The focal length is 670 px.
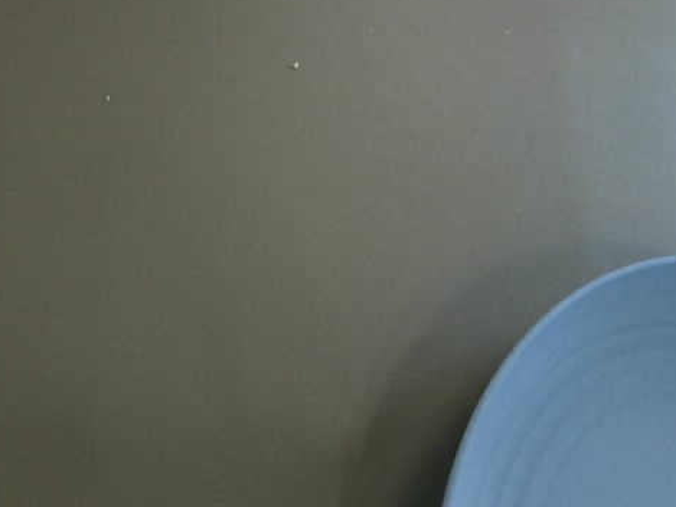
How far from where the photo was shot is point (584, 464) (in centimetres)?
22.9

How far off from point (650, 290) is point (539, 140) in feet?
0.242

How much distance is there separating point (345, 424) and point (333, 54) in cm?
13.6

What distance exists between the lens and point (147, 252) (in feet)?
0.711

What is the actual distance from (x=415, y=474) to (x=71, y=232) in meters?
0.133

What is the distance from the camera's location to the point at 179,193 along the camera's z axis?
0.225 meters

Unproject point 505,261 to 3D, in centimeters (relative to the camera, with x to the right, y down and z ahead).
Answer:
(6.3, 0.3, 24.8)

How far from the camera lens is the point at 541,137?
268mm

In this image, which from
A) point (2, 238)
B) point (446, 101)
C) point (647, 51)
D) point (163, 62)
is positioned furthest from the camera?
point (647, 51)

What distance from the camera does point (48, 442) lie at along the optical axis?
0.195 m

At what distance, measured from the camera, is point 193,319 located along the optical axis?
0.215 meters

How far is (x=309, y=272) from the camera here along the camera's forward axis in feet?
0.748

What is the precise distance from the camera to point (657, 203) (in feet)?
0.897

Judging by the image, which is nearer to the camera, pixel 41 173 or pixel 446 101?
pixel 41 173

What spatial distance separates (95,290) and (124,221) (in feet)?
0.078

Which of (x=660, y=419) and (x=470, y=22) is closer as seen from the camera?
(x=660, y=419)

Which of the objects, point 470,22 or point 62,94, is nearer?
point 62,94

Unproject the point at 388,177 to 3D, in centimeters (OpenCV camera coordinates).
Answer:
(1.9, -2.8, 24.5)

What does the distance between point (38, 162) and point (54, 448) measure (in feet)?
0.288

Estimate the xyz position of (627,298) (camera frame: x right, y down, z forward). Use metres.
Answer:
(0.103, 0.016, 0.233)

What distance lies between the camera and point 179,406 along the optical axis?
0.206 metres

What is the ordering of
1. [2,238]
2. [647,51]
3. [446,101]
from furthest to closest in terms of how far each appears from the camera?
[647,51] → [446,101] → [2,238]

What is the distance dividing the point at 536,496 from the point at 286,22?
0.626ft
